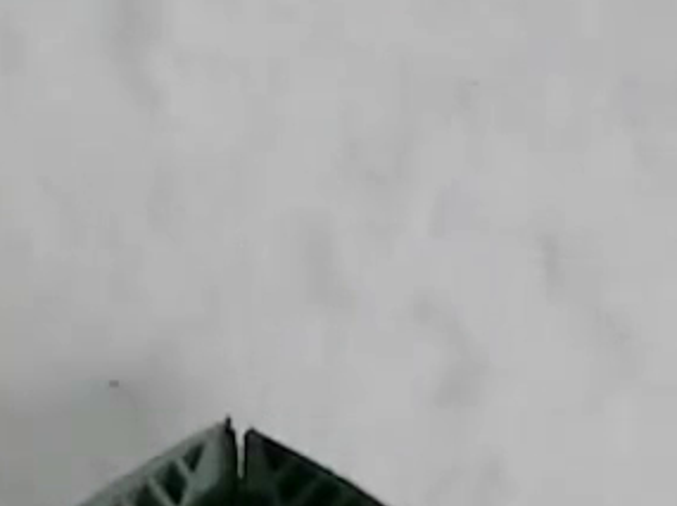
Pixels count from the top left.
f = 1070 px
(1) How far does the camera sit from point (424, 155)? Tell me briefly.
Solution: Depth: 0.151 m.
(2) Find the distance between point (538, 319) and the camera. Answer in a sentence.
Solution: The camera is 0.146 m from point (538, 319).
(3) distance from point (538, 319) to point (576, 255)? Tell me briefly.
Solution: Approximately 0.010 m.
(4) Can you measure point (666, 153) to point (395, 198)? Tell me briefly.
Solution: About 0.038 m apart.
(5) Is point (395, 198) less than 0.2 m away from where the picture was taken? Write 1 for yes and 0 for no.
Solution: 1
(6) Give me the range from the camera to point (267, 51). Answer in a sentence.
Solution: I'd estimate 0.154 m.
